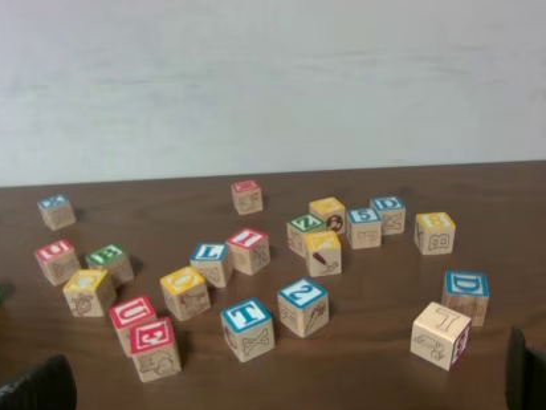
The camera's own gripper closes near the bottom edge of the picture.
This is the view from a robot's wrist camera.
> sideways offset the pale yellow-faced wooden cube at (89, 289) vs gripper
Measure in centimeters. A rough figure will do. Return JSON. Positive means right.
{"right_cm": -17}
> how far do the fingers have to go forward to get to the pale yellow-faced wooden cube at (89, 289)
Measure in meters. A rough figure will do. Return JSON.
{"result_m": 0.24}
